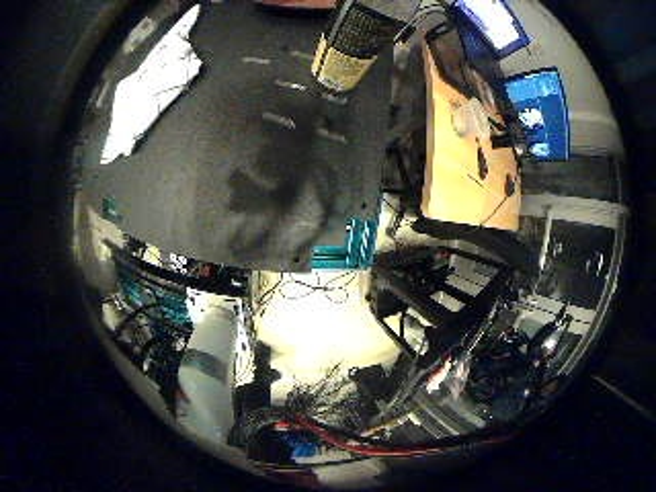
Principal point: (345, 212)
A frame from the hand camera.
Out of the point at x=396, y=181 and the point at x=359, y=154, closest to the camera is the point at x=359, y=154.
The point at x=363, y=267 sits 27.4cm from the camera.
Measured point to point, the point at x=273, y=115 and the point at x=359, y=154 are 14.3cm apart.
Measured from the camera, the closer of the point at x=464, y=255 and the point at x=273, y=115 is the point at x=273, y=115.
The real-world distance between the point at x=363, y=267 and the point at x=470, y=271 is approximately 211.1cm.
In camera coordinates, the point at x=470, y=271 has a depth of 154.6cm.
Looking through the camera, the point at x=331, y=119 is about 21.6cm away.
